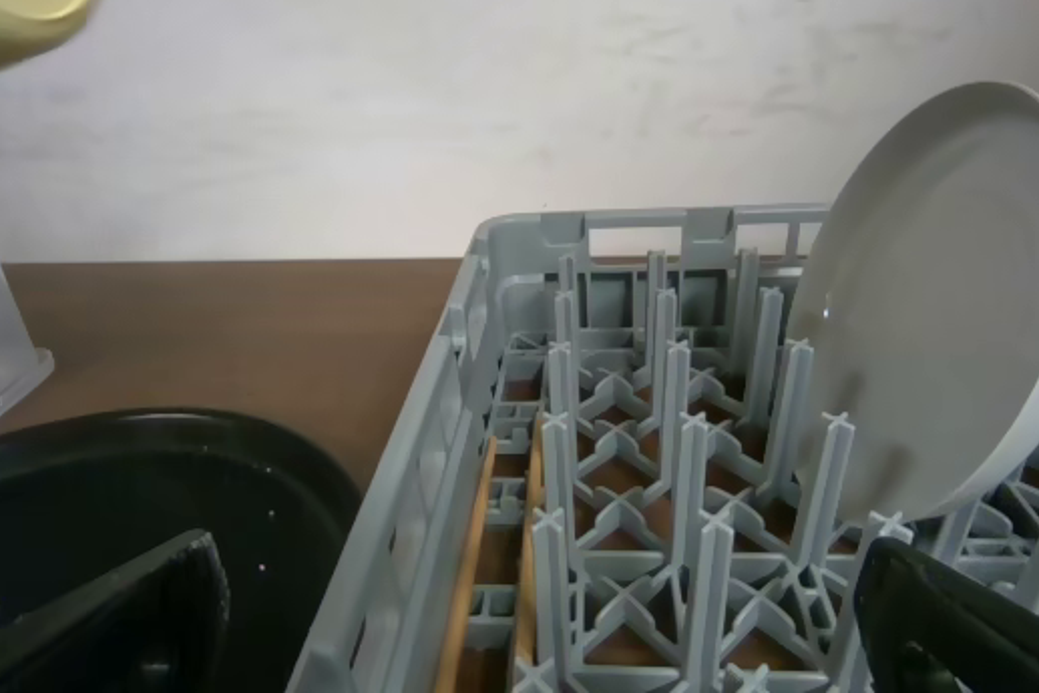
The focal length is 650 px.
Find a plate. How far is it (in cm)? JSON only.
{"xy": [957, 314], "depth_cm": 26.4}
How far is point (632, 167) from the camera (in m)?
0.589
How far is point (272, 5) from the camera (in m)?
0.558
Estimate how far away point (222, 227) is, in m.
0.667
